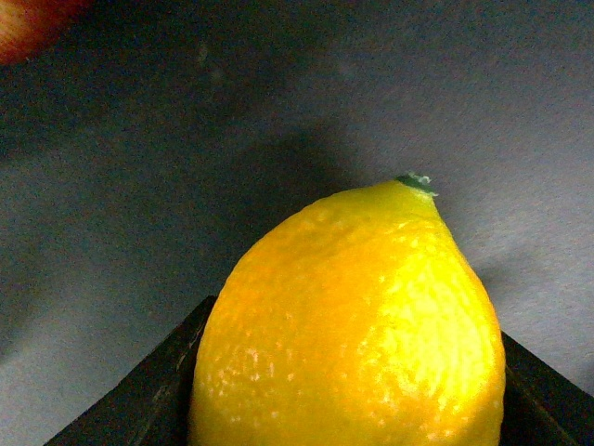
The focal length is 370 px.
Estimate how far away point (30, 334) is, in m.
0.143
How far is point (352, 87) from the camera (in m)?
0.124
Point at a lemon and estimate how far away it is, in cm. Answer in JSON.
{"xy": [348, 325], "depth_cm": 5.8}
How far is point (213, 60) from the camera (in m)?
0.127
